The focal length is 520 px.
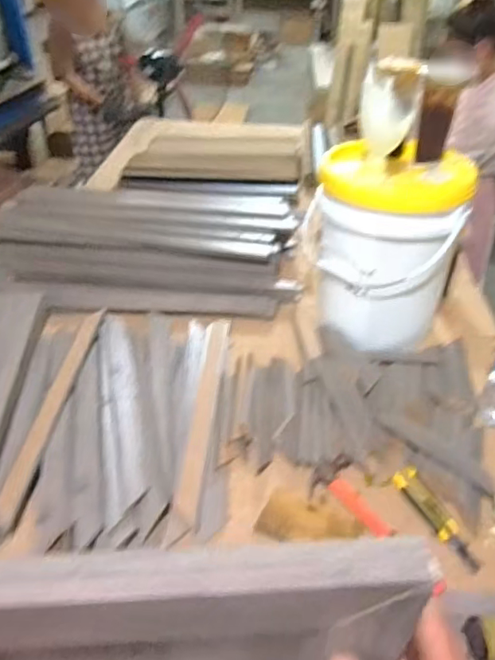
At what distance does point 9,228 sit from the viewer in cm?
125.4

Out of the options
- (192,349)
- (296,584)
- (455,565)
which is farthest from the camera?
(192,349)

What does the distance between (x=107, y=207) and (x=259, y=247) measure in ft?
1.395

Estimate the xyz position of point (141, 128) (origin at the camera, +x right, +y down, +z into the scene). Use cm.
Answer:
(-45.3, -86.2, 219.4)

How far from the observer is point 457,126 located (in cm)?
157.1

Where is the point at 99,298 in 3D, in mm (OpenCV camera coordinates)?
(-337, -74, 1191)

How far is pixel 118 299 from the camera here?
1195 millimetres

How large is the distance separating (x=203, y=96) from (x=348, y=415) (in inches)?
81.25

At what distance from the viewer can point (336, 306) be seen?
1.121 metres

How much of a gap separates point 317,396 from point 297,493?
0.191 metres

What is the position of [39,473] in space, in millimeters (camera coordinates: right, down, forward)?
(-333, 229, 858)

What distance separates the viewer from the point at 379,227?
95.0 cm

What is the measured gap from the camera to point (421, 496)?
0.833 metres

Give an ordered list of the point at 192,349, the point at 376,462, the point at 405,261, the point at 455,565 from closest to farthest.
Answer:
1. the point at 455,565
2. the point at 376,462
3. the point at 405,261
4. the point at 192,349

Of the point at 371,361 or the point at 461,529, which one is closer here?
the point at 461,529

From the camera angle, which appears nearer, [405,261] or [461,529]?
[461,529]

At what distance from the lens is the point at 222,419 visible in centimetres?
94.6

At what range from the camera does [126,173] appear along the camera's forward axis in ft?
5.621

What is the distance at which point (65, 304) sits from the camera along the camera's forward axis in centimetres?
117.0

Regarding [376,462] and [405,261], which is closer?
[376,462]

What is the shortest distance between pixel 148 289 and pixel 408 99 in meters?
0.696

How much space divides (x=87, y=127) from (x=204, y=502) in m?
2.375

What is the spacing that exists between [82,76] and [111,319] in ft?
6.327
